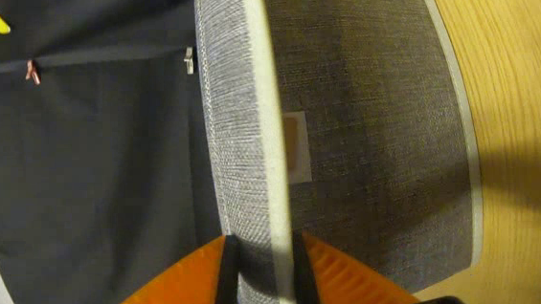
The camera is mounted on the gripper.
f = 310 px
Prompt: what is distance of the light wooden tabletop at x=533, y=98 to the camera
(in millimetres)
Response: 148 millimetres.

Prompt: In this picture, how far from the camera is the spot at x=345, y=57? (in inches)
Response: 6.7 inches.

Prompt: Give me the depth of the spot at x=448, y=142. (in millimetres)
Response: 190 millimetres.

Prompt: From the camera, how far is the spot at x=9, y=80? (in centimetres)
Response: 100.9 centimetres.

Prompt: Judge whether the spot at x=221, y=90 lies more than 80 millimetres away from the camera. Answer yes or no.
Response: Yes.

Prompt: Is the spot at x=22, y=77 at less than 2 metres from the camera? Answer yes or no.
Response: Yes.

